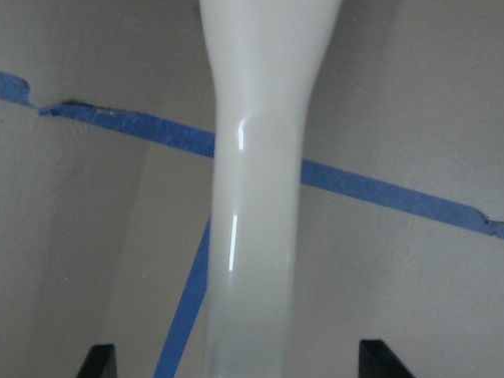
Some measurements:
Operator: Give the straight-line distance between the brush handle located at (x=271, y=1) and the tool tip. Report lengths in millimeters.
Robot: 114 millimeters
